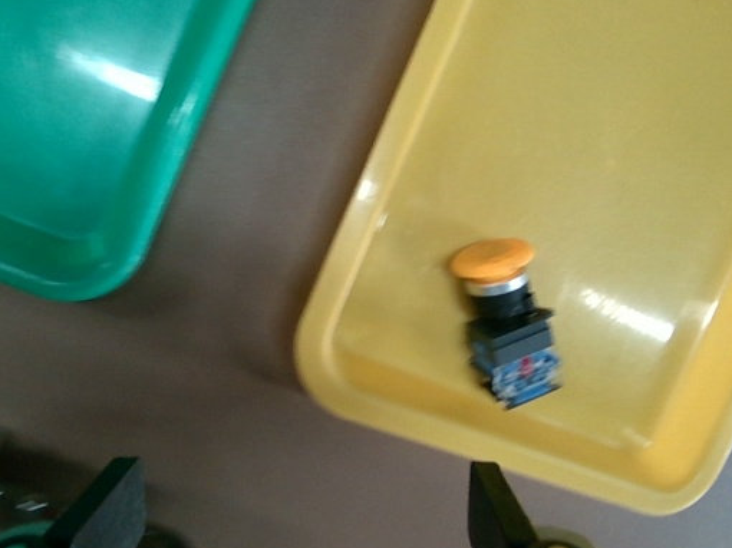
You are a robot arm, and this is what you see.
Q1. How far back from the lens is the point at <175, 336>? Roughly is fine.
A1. approximately 10 inches

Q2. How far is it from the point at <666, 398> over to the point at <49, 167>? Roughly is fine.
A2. approximately 14 inches

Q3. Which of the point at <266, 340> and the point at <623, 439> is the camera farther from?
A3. the point at <623, 439>

